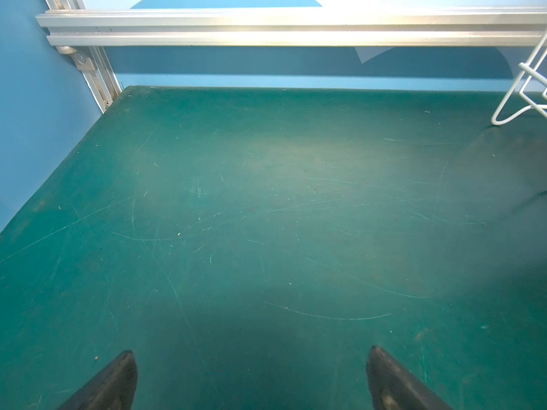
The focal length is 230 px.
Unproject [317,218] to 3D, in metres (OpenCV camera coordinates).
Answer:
(0.038, 0.013, 0.211)

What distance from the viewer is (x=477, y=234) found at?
21.2 cm

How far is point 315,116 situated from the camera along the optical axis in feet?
1.068

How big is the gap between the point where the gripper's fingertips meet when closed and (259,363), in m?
0.055

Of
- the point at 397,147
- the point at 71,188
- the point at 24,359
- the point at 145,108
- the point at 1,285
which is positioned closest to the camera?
the point at 24,359

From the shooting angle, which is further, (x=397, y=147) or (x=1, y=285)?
(x=397, y=147)

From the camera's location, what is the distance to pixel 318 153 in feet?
0.901

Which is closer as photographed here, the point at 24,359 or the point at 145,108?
the point at 24,359

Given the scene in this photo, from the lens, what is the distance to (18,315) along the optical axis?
0.140 m

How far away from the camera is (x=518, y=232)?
21.7 centimetres

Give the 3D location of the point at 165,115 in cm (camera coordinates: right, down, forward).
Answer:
(-15.4, -11.6, 32.1)

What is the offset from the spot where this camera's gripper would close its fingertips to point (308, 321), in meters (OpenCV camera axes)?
(0.034, 0.014, 0.064)

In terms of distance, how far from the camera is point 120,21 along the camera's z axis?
292 mm

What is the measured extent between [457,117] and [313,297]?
1.027 ft

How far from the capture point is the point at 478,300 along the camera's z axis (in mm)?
173

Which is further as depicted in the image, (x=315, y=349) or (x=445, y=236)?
(x=445, y=236)

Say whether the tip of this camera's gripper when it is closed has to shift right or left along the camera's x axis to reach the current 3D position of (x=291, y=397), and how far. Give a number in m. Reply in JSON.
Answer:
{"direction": "right", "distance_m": 0.021}

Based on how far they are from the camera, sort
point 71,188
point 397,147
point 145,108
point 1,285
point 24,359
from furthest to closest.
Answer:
point 145,108
point 397,147
point 71,188
point 1,285
point 24,359

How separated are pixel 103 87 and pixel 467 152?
511mm

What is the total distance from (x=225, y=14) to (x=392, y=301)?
0.338 metres

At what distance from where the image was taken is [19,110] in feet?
0.860

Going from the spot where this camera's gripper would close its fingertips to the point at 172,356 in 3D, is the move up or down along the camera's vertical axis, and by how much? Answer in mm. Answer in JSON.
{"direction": "down", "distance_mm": 29}

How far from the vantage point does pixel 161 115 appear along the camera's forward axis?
321 millimetres

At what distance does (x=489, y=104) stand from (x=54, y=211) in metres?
0.539

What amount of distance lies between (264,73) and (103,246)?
30.6 centimetres

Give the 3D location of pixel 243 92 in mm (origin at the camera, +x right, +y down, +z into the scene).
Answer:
(-48, -160, 368)

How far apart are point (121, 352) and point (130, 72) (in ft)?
1.247
